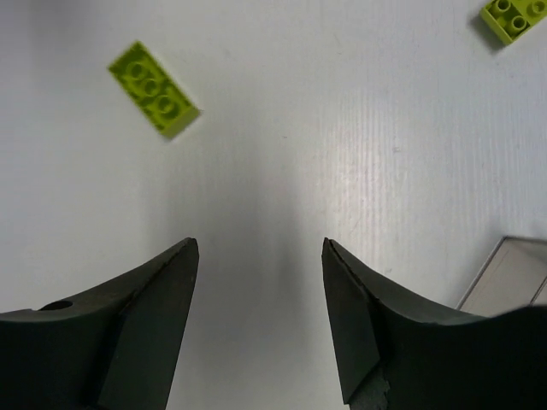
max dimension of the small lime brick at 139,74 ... 7 centimeters
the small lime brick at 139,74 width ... 3 centimeters
